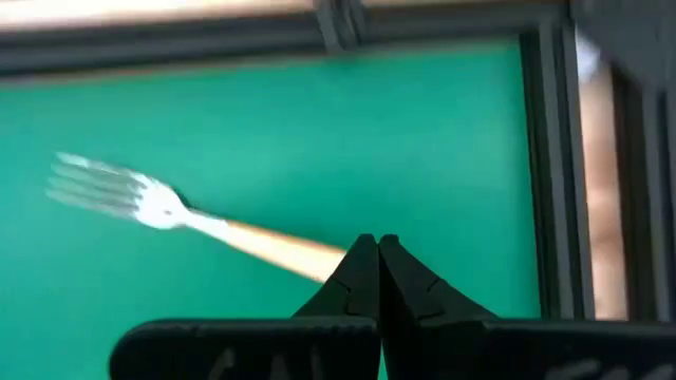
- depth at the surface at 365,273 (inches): 3.0
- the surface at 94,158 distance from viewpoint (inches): 7.7
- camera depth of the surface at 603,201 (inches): 7.5
